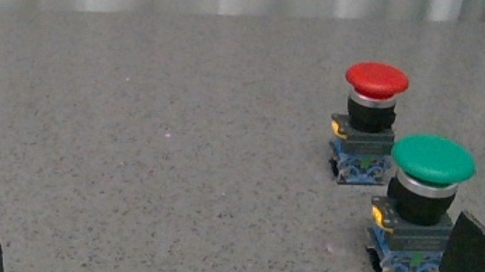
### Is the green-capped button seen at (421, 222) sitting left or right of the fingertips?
right

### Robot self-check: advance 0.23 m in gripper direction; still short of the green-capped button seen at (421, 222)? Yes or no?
no

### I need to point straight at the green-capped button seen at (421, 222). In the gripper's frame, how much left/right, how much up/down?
right: 0.120 m, down: 0.113 m

